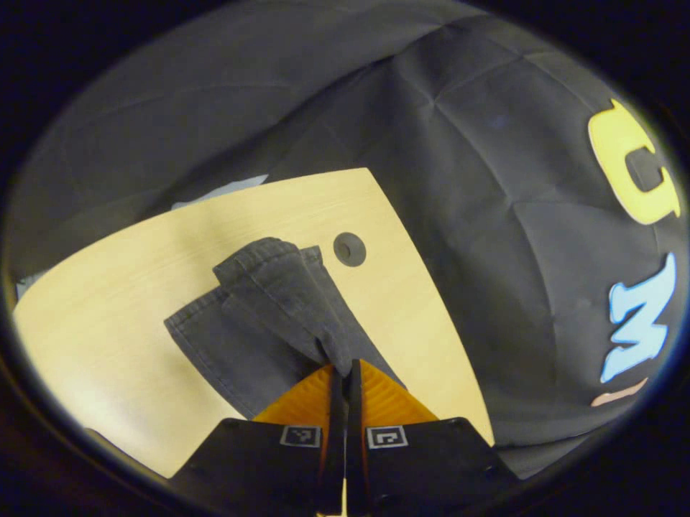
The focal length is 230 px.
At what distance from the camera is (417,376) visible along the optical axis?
37.9 cm

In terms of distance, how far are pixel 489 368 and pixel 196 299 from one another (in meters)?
0.851

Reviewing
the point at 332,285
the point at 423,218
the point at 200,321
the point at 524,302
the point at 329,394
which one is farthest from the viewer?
the point at 423,218

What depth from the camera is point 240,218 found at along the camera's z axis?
0.310 m

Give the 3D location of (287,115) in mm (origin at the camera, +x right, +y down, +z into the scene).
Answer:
(-218, -619, 697)

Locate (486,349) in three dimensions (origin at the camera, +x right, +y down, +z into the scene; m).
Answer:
(0.455, 0.330, 0.583)

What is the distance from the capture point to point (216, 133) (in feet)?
1.898

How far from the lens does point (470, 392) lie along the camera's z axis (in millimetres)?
457

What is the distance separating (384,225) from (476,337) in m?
0.509

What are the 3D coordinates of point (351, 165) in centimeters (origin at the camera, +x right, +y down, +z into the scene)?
(2.6, -41.2, 82.8)

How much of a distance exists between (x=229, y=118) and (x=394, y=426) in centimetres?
85.5

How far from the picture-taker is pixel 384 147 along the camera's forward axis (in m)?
0.682

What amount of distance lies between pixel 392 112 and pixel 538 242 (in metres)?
0.615

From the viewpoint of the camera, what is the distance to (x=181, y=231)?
0.849ft

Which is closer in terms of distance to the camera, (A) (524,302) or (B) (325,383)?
(B) (325,383)

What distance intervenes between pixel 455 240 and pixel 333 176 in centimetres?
38.0

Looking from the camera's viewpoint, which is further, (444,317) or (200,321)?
(444,317)

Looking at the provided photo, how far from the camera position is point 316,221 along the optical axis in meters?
0.378

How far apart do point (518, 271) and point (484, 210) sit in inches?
7.71

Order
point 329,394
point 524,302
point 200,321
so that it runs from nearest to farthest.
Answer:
point 329,394 < point 200,321 < point 524,302

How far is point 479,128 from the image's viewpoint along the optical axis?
421 millimetres

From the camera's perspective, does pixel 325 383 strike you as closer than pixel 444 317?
Yes

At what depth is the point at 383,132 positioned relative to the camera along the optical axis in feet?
2.162
